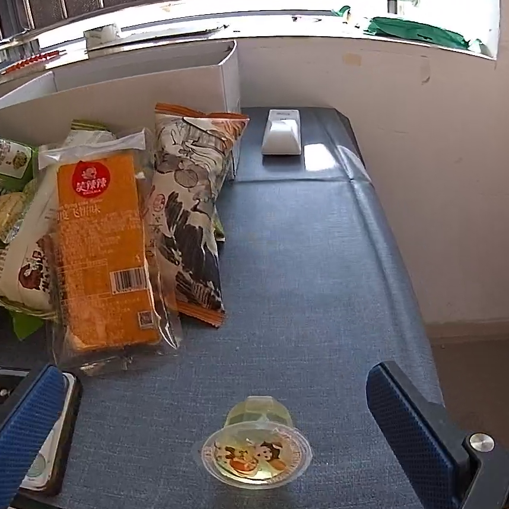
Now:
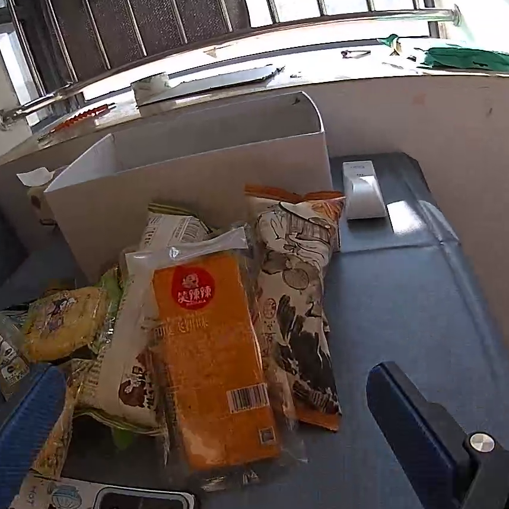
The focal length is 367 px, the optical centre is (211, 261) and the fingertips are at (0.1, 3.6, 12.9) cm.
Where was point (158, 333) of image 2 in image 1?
[56, 220]
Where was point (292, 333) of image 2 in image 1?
[177, 225]
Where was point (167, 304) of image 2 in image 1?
[66, 193]
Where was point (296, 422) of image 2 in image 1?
[178, 313]
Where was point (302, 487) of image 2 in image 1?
[181, 379]
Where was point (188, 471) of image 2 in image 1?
[71, 351]
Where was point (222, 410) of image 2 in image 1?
[104, 290]
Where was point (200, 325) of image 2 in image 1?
[93, 212]
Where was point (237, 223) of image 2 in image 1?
[139, 129]
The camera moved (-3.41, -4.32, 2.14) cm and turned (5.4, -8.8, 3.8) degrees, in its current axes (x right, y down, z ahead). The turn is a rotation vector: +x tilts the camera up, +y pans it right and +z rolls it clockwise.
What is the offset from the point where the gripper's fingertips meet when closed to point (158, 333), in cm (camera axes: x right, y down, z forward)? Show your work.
Same point in image 1: (56, 220)
Lens distortion: large, but it has little effect on this depth
Without the rotation = (56, 220) rotated by (-5.4, 8.8, -3.8) degrees = (118, 264)
Disparity in y = 264 − 333 = -69 px
Pixels from centre = 264 − 261 = 3 px
Depth = (focal length × move down − pixels from centre × move ahead) / disparity = (367 × (-4.32) − 3 × 2.14) / (-69) = (-1585.44 − 6.42) / (-69) = -1591.86 / (-69) = 23.1 cm
Right of the camera ≈ -3.5 cm
Down from the camera ≈ 4.7 cm
From the fingertips = (right, down, depth) − fingertips = (-3.5, 4.7, 23.1) − (0.1, 3.6, 12.9) = (-3.6, 1.1, 10.2) cm
If I closed now, would that point be between the fingertips? no
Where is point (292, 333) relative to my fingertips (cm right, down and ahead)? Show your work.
Same point in image 1: (177, 225)
Lens distortion: small
Without the rotation = (177, 225) rotated by (-5.4, 8.8, -3.8) degrees = (232, 260)
Disparity in y = 260 − 333 = -73 px
Pixels from centre = 260 − 261 = -1 px
Depth = (focal length × move down − pixels from centre × move ahead) / disparity = (367 × (-4.32) − (-1) × 2.14) / (-73) = (-1585.44 − (-2.14)) / (-73) = -1583.3 / (-73) = 21.7 cm
Right of the camera ≈ 5.0 cm
Down from the camera ≈ 4.4 cm
From the fingertips = (right, down, depth) − fingertips = (5.0, 4.4, 21.7) − (0.1, 3.6, 12.9) = (4.9, 0.8, 8.8) cm
If I closed now, would that point be between the fingertips? no
